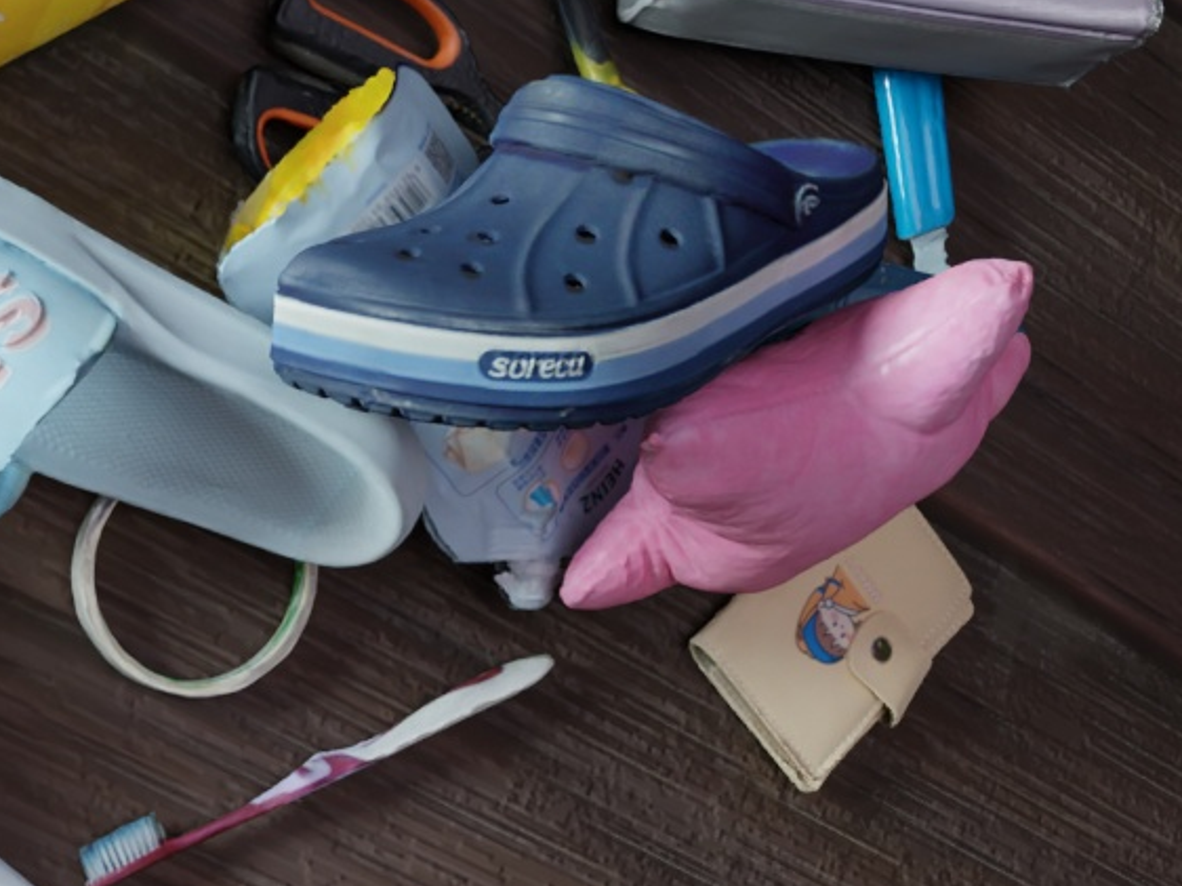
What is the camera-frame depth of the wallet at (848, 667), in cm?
77.3
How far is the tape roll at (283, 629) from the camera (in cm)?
66.9
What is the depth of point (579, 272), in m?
0.57
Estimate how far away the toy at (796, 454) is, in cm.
66.2
